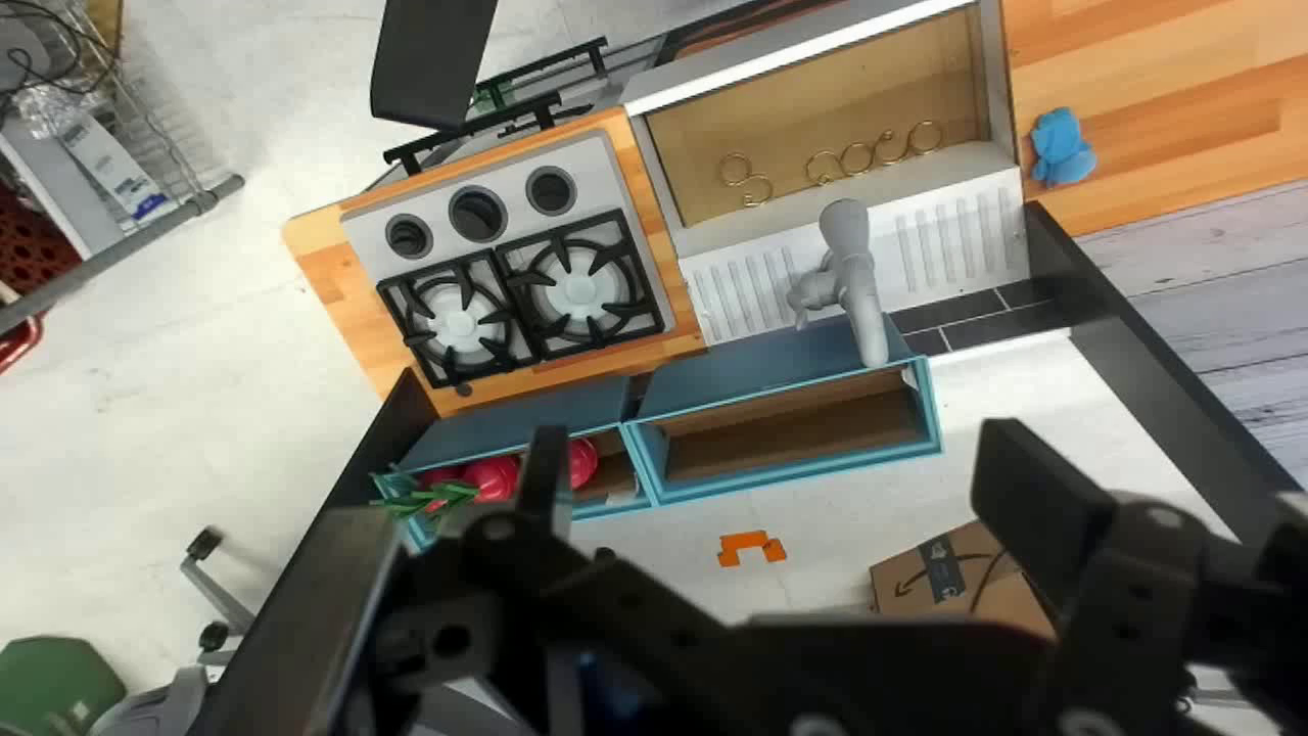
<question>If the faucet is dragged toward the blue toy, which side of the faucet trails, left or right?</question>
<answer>left</answer>
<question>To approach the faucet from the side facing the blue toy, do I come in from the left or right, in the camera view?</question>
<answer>right</answer>
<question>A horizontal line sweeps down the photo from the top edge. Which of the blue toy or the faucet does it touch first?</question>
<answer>the blue toy</answer>
